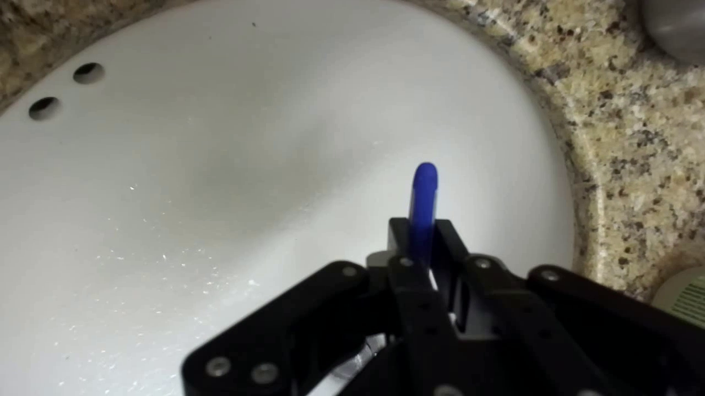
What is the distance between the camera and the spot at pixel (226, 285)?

It's 26.6 centimetres away.

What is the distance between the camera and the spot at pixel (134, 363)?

It's 26.3 centimetres away.

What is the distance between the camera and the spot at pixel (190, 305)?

It's 26.3 centimetres away.

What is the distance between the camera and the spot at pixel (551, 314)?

It's 9.7 centimetres away.

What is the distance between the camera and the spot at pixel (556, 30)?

It's 23.2 centimetres away.

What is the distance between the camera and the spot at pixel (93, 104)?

It's 21.3 centimetres away.

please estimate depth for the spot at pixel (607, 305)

Depth: 10.6 centimetres.

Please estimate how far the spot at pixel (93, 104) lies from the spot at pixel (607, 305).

Approximately 24.3 centimetres.

